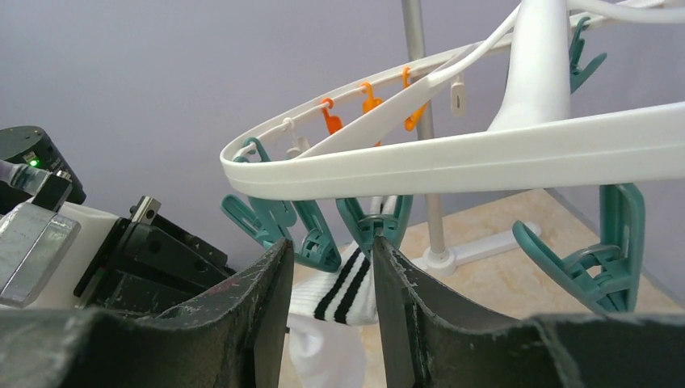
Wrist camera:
How far is the point at (x=480, y=181) from where the picture was taken?
[A] 10.8 cm [B] 16.7 cm [C] 7.0 cm [D] 4.6 cm
A
Is the point at (x=16, y=339) nearer to the point the photo was taken from than the point at (x=99, y=56)?
[A] No [B] Yes
B
how far away is the point at (x=121, y=147) from the camera in this shot
[A] 60.5 cm [B] 16.8 cm [C] 39.5 cm [D] 25.8 cm
A
Distance of the point at (x=380, y=31) from camera < 100 cm?
[A] Yes [B] No
A
What distance separates the point at (x=290, y=69) from the point at (x=480, y=181)?
[A] 52.2 cm [B] 336.8 cm [C] 97.2 cm [D] 180.9 cm
A
